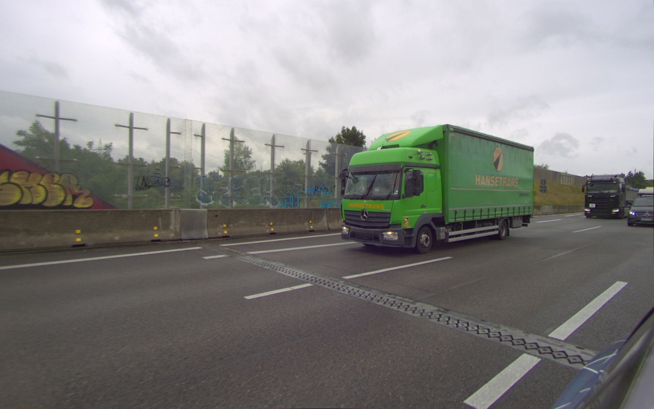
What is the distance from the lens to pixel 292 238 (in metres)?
12.8

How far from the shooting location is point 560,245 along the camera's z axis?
1098 cm

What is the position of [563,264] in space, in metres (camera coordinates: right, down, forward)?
(5.55, 1.43, 7.78)

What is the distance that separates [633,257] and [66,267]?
13.6m

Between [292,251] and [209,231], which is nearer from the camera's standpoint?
[292,251]

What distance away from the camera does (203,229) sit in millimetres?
11864

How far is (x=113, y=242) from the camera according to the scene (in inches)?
395

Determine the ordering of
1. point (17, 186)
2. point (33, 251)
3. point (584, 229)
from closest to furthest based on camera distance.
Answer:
point (33, 251), point (17, 186), point (584, 229)

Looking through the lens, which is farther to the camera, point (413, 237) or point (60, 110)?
point (60, 110)

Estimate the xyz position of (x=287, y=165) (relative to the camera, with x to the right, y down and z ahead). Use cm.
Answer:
(-568, -556, 5496)

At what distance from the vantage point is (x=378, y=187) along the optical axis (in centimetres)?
1125

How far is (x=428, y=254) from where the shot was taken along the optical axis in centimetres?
931

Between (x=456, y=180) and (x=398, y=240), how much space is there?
2921mm

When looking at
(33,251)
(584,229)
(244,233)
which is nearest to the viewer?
(33,251)

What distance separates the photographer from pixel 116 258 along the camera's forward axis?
8319 mm

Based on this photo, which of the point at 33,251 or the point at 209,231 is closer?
the point at 33,251

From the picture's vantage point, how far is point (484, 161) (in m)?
11.6

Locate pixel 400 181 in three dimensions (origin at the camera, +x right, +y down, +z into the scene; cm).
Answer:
(239, -55, 1042)

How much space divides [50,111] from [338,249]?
932 centimetres

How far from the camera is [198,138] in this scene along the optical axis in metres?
12.9

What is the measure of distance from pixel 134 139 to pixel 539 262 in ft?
41.4

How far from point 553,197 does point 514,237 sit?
4504 centimetres

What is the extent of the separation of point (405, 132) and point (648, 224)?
1964 cm
